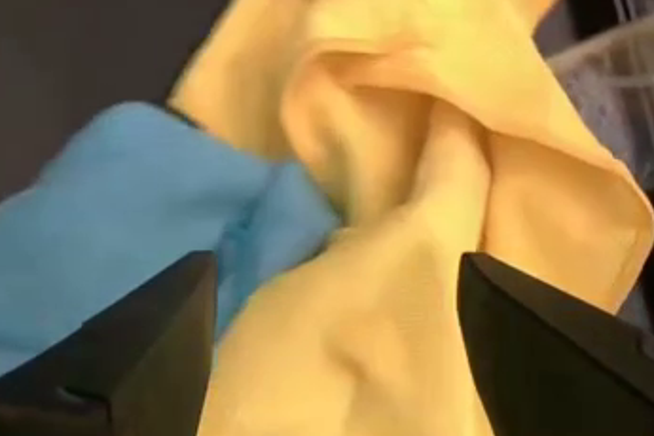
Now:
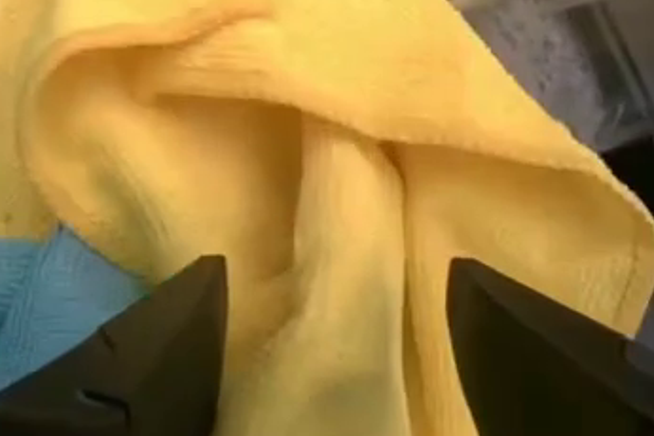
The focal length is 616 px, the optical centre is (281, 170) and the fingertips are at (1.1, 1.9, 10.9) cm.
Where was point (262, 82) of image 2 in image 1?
[422, 84]
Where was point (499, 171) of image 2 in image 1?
[558, 167]
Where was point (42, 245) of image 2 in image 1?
[280, 163]
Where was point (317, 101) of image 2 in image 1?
[455, 99]
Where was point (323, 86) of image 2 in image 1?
[460, 91]
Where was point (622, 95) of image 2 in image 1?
[650, 158]
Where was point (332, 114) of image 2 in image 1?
[464, 108]
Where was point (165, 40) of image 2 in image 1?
[374, 52]
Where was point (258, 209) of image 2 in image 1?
[397, 165]
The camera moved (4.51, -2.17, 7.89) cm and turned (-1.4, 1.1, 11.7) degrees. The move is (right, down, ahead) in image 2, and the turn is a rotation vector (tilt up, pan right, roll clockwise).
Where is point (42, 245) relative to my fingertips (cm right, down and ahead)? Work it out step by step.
In image 1: (280, 163)
Lens distortion: small
With the camera's turn undone = (280, 163) rotated by (1.4, -1.1, -11.7) degrees = (265, 150)
Disparity in x = 265 − 42 = 223 px
Pixels from centre = 265 − 281 = -16 px
Depth = (focal length × move right − pixels from centre × move ahead) ÷ disparity = (616 × 4.51 − (-16) × 7.89) ÷ 223 = (2778.16 − (-126.24)) ÷ 223 = 2904.4 ÷ 223 = 13.0 cm
Right of the camera = (x − centre x) × depth ÷ focal length = (42 − 281) × 13.0 ÷ 616 = -5.0 cm
Down from the camera = (y − centre y) × depth ÷ focal length = (245 − 170) × 13.0 ÷ 616 = 1.6 cm
Offset = (right, down, depth) − fingertips = (-5.0, 1.6, 13.0) − (1.1, 1.9, 10.9) = (-6.1, -0.3, 2.1) cm
Between the fingers? no
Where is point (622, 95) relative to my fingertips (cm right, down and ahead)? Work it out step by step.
In image 1: (650, 158)
Lens distortion: small
With the camera's turn undone = (650, 158) rotated by (1.4, -1.1, -11.7) degrees = (624, 70)
Disparity in y = 70 − 95 = -25 px
Pixels from centre = 70 − 170 = -100 px
Depth = (focal length × move down − pixels from centre × move ahead) ÷ disparity = (616 × (-2.17) − (-100) × 7.89) ÷ (-25) = (-1336.72 − (-789)) ÷ (-25) = -547.72 ÷ (-25) = 21.9 cm
Right of the camera = (x − centre x) × depth ÷ focal length = (622 − 281) × 21.9 ÷ 616 = 12.1 cm
Down from the camera = (y − centre y) × depth ÷ focal length = (95 − 170) × 21.9 ÷ 616 = -2.7 cm
Offset = (right, down, depth) − fingertips = (12.1, -2.7, 21.9) − (1.1, 1.9, 10.9) = (11.0, -4.6, 11.0) cm
Between the fingers? no
